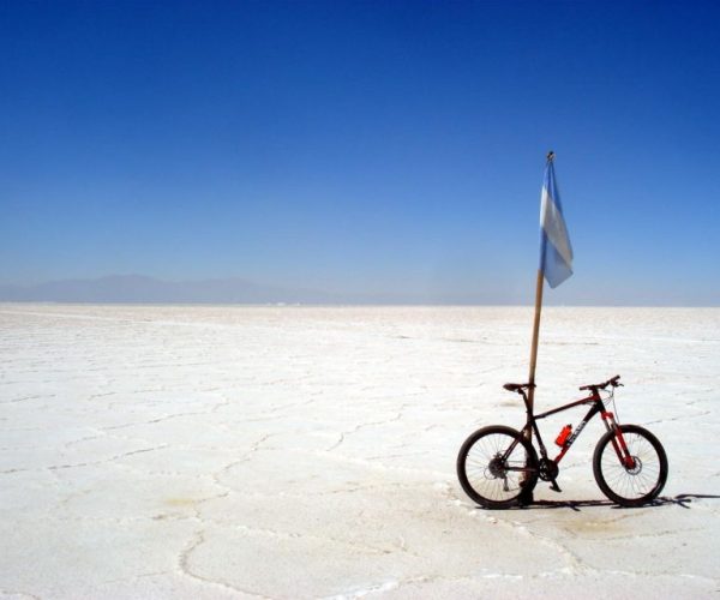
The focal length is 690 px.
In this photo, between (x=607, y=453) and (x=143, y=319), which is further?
(x=143, y=319)

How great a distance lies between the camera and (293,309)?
50531 mm

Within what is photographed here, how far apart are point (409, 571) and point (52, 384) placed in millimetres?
6699

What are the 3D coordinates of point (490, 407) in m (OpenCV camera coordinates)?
(1.36, 1.12, 7.20)

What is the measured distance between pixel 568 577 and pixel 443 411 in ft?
13.1

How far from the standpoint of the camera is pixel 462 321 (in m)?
29.3

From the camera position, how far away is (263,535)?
345 cm

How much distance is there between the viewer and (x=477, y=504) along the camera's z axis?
4000 mm

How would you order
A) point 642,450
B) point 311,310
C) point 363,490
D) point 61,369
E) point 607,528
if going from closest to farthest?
point 607,528
point 363,490
point 642,450
point 61,369
point 311,310

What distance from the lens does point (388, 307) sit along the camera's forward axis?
56.9 meters

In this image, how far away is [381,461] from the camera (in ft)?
16.3

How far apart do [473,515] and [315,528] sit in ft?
2.94

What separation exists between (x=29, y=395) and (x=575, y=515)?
615cm

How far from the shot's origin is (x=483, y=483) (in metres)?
4.24

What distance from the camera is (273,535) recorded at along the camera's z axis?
345 cm

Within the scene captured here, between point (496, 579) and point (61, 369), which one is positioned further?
point (61, 369)

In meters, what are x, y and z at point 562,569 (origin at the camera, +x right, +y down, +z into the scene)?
(0.90, 1.20, 3.07)

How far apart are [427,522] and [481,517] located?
0.32 metres

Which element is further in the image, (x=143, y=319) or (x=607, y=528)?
(x=143, y=319)

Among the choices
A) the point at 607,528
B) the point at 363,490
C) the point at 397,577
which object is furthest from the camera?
the point at 363,490

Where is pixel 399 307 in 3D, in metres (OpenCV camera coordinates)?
(3.26, 0.65, 57.41)

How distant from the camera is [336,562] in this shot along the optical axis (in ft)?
10.3

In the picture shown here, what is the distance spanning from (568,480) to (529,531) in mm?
1081
